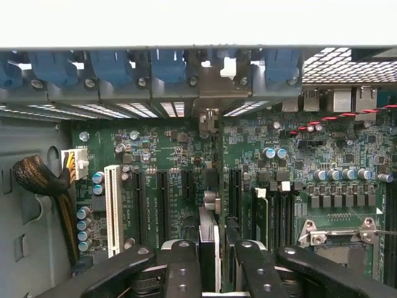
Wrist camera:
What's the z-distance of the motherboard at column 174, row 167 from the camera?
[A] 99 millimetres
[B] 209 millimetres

B

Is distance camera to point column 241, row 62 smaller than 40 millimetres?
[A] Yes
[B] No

B

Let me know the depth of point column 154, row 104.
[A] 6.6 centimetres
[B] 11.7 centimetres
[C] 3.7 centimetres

B

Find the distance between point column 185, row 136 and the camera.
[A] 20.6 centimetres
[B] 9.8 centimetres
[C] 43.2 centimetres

A

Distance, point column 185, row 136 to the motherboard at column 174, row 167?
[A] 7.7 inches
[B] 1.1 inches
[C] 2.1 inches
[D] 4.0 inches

B

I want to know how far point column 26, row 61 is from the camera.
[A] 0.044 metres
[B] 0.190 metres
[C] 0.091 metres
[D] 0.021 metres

C

